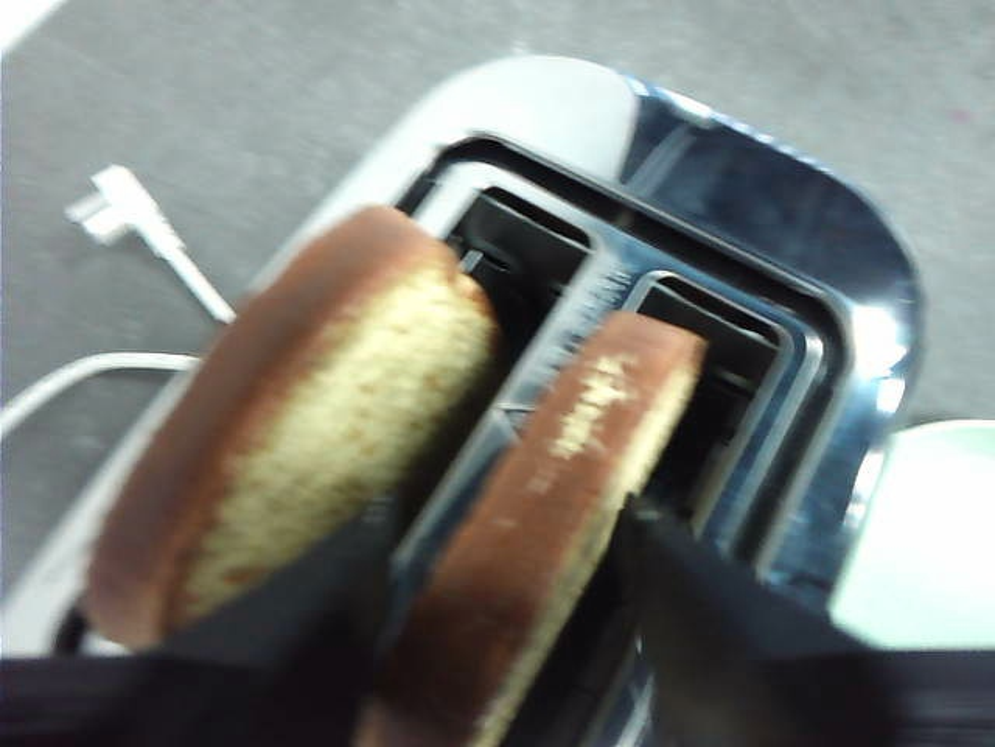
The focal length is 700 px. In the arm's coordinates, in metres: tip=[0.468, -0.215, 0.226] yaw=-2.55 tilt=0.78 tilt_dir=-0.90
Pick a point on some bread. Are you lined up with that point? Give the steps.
Bread: pixel (537, 531)
Spot straight below the gripper: (508, 516)
Offset right in the picture ≈ 0.006 m
Offset up in the picture ≈ -0.005 m
Picture right, in the arm's axes = (cos(yaw), sin(yaw)) = (cos(-2.55), sin(-2.55)) = (-0.830, -0.558)
Picture up, in the arm's axes = (-sin(yaw), cos(yaw)) = (0.558, -0.830)
Move = offset right × picture right + offset up × picture up = 0.006 × (-0.830, -0.558) + (-0.005) × (0.558, -0.830) = (-0.008, 0.001) m
Goal = tip + move = (0.468, -0.215) + (-0.008, 0.001) = (0.460, -0.214) m
Distance to move = √((-0.008)² + 0.001²) = 0.008 m
Lined up (within 0.02 m)? 0.008 < 0.02, so yes
